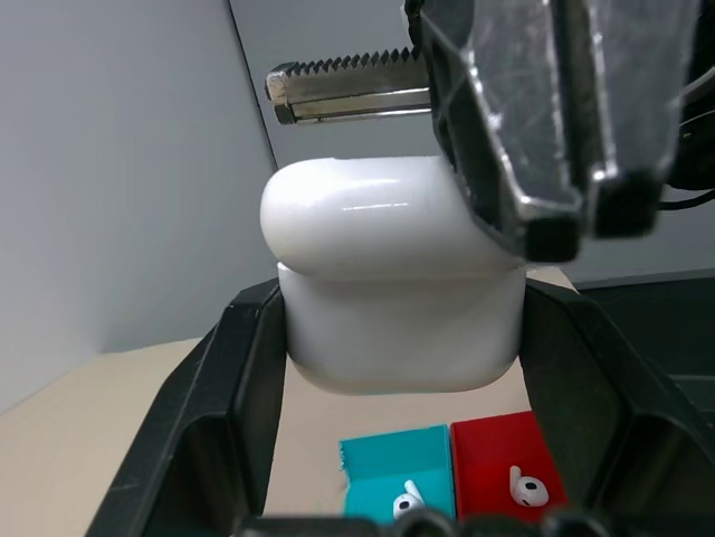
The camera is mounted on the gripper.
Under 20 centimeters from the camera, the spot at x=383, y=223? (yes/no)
Yes

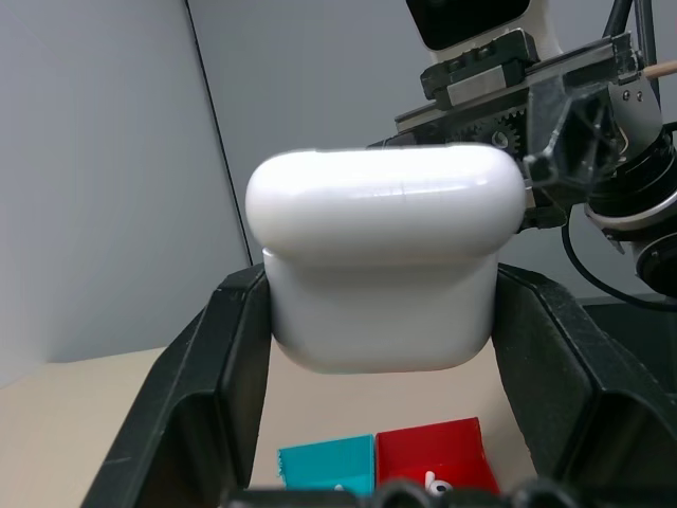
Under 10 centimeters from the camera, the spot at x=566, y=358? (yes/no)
Yes

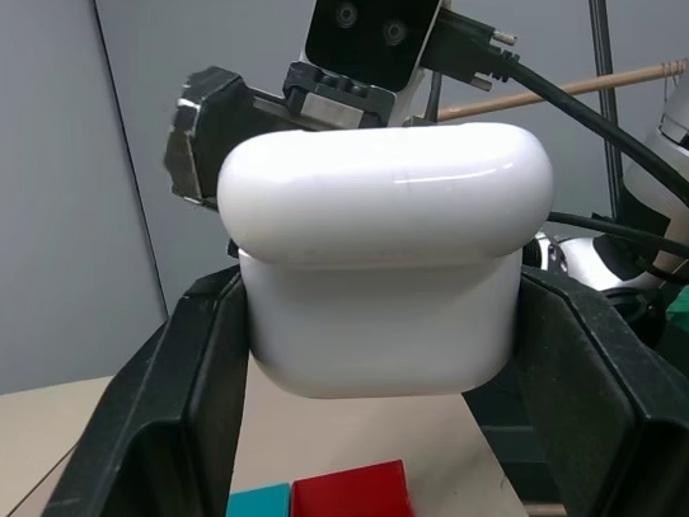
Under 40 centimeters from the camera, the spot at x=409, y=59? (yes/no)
Yes

